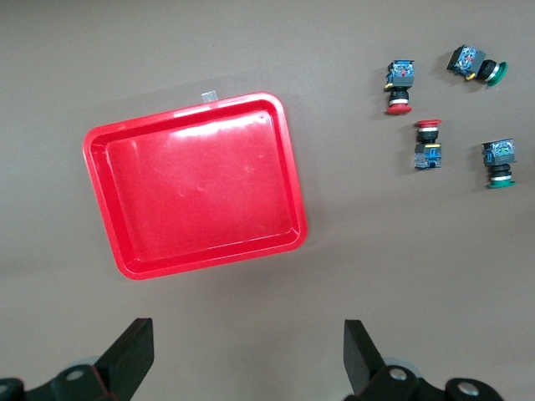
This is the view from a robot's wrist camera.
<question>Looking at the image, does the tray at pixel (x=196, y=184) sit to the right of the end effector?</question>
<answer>nope</answer>
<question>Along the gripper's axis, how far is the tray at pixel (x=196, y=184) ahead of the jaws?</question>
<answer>around 39.6 cm</answer>
